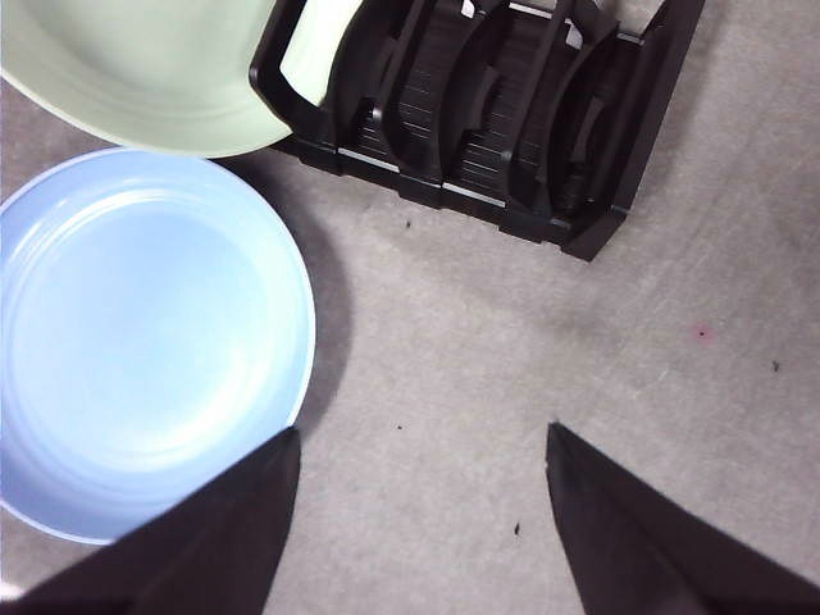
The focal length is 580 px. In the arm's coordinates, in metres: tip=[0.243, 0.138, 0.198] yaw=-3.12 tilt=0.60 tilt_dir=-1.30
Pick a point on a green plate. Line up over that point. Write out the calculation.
Green plate: pixel (142, 65)
Where the gripper would land: (476, 435)
Error right in the image: about -0.150 m
Error up in the image: about 0.169 m
Image right, in the arm's axes = (cos(yaw), sin(yaw)) = (cos(-3.12), sin(-3.12)) = (-1.000, -0.022)
Image up, in the arm's axes = (-sin(yaw), cos(yaw)) = (0.022, -1.000)
Move = error right * image right + error up * image up = -0.150 * (-1.000, -0.022) + 0.169 * (0.022, -1.000) = (0.154, -0.166) m
Target = tip + move = (0.243, 0.138) + (0.154, -0.166) = (0.397, -0.028) m
Distance to move = sqrt(0.154^2 + (-0.166)^2) = 0.226 m
Already lined up (within 0.02 m)? 0.226 >= 0.02, so no
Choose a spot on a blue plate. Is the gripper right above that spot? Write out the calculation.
Blue plate: pixel (142, 333)
Where the gripper would land: (476, 435)
Error right in the image: about -0.175 m
Error up in the image: about 0.051 m
Image right, in the arm's axes = (cos(yaw), sin(yaw)) = (cos(-3.12), sin(-3.12)) = (-1.000, -0.022)
Image up, in the arm's axes = (-sin(yaw), cos(yaw)) = (0.022, -1.000)
Move = error right * image right + error up * image up = -0.175 * (-1.000, -0.022) + 0.051 * (0.022, -1.000) = (0.176, -0.047) m
Target = tip + move = (0.243, 0.138) + (0.176, -0.047) = (0.419, 0.091) m
Distance to move = sqrt(0.176^2 + (-0.047)^2) = 0.182 m
Lined up (within 0.02 m)? 0.182 >= 0.02, so no
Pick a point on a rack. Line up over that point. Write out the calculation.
Rack: pixel (487, 115)
Where the gripper would land: (476, 435)
Error right in the image: about 0.009 m
Error up in the image: about 0.164 m
Image right, in the arm's axes = (cos(yaw), sin(yaw)) = (cos(-3.12), sin(-3.12)) = (-1.000, -0.022)
Image up, in the arm's axes = (-sin(yaw), cos(yaw)) = (0.022, -1.000)
Move = error right * image right + error up * image up = 0.009 * (-1.000, -0.022) + 0.164 * (0.022, -1.000) = (-0.005, -0.164) m
Target = tip + move = (0.243, 0.138) + (-0.005, -0.164) = (0.238, -0.026) m
Distance to move = sqrt((-0.005)^2 + (-0.164)^2) = 0.164 m
Already lined up (within 0.02 m)? 0.164 >= 0.02, so no
